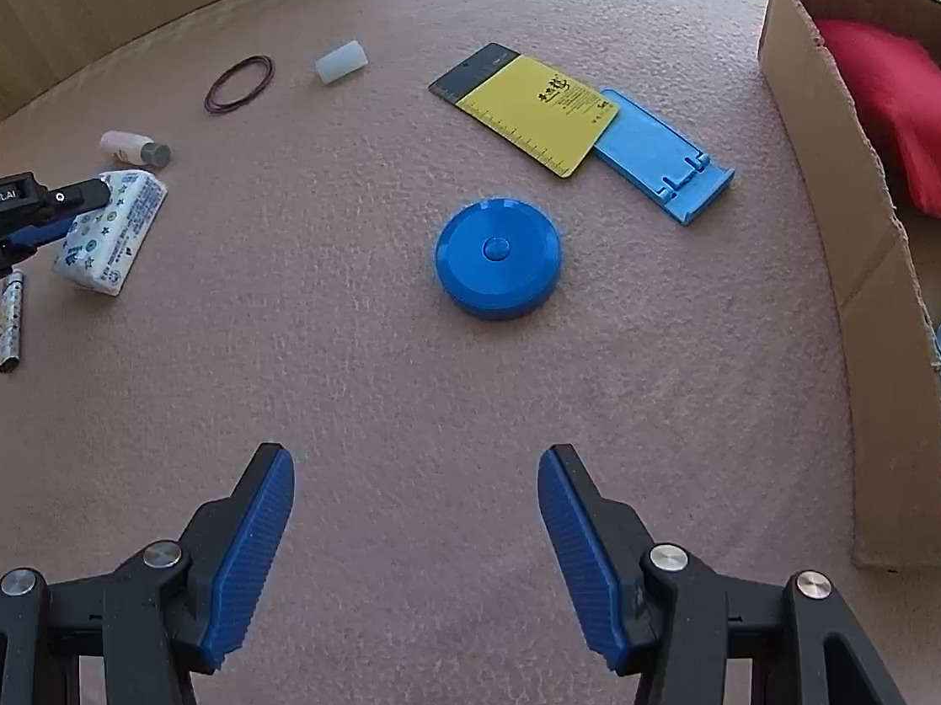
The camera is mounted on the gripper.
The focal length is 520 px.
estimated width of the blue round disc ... 4.9 centimeters
